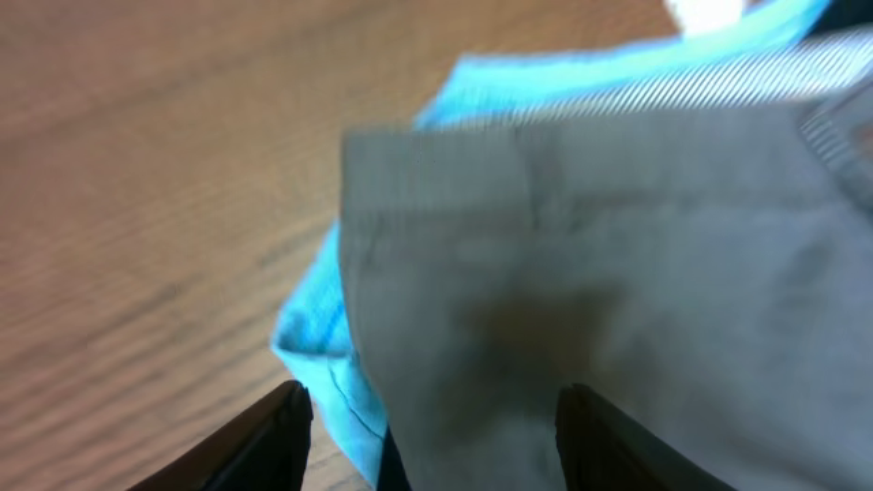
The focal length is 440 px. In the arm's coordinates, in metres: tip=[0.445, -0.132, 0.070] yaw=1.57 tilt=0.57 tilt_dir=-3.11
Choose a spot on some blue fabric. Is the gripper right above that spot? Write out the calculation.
Blue fabric: pixel (495, 83)
Going straight down, the gripper lands at: (437, 363)
Gap right in the picture ≈ 0.025 m
Gap up in the picture ≈ 0.114 m
Picture right, in the arm's axes = (cos(yaw), sin(yaw)) = (cos(1.57), sin(1.57)) = (0.001, 1.000)
Picture up, in the arm's axes = (-sin(yaw), cos(yaw)) = (-1.000, 0.001)
Move = gap right · picture right + gap up · picture up = 0.025 · (0.001, 1.000) + 0.114 · (-1.000, 0.001) = (-0.114, 0.025) m
Target = tip + move = (0.445, -0.132) + (-0.114, 0.025) = (0.331, -0.107) m
Length of the move = √((-0.114)² + 0.025²) = 0.117 m
Lined up (within 0.02 m)? 0.117 ≥ 0.02, so no
